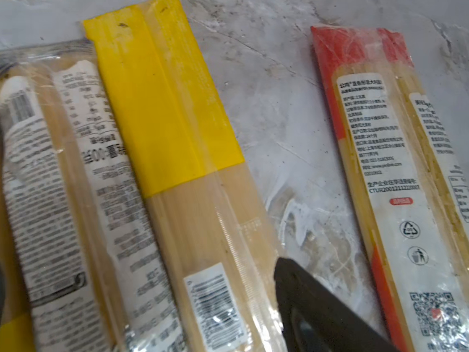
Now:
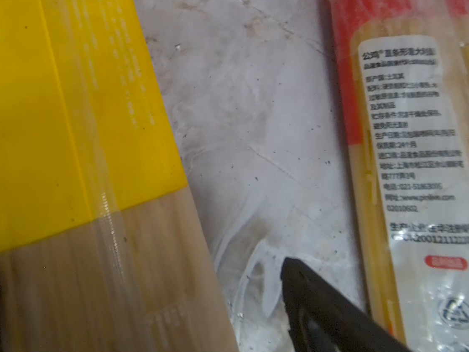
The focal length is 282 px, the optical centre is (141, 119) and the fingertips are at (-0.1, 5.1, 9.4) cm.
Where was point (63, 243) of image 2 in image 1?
[189, 187]
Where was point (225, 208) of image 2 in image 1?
[267, 180]
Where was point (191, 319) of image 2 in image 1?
[261, 228]
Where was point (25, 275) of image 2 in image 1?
[171, 205]
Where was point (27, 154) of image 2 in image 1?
[163, 141]
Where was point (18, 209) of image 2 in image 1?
[162, 171]
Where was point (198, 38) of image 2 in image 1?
[238, 78]
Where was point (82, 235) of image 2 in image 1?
[199, 183]
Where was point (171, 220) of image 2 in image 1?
[242, 177]
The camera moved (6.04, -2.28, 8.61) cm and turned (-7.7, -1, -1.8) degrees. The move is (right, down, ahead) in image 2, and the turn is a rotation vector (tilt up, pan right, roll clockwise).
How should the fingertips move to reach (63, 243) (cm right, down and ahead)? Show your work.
In image 1: (189, 187)
Lens distortion: small
With the camera's turn undone = (189, 187) rotated by (7.7, 1, 1.8) degrees = (191, 150)
Disparity in x = 191 - 63 = 128 px
Pixels from centre = 191 - 141 = 50 px
Depth = (focal length · move right - pixels from centre · move ahead) / disparity = (282 · 6.04 - 50 · 8.61) / 128 = (1703.28 - 430.5) / 128 = 1272.78 / 128 = 9.9 cm
Right of the camera ≈ -2.7 cm
Down from the camera ≈ 4.1 cm
From the fingertips = (right, down, depth) - fingertips = (-2.7, 4.1, 9.9) - (-0.1, 5.1, 9.4) = (-2.6, -1.0, 0.5) cm
Between the fingers? maybe
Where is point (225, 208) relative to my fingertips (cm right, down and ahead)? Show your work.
In image 1: (267, 180)
Lens distortion: small
With the camera's turn undone = (267, 180) rotated by (7.7, 1, 1.8) degrees = (269, 145)
Disparity in y = 145 - 208 = -63 px
Pixels from centre = 145 - 119 = 26 px
Depth = (focal length · move down - pixels from centre · move ahead) / disparity = (282 · (-2.28) - 26 · 8.61) / (-63) = (-642.96 - 223.86) / (-63) = -866.82 / (-63) = 13.8 cm
Right of the camera ≈ 4.1 cm
Down from the camera ≈ 4.1 cm
From the fingertips = (right, down, depth) - fingertips = (4.1, 4.1, 13.8) - (-0.1, 5.1, 9.4) = (4.2, -1.0, 4.4) cm
Between the fingers? no
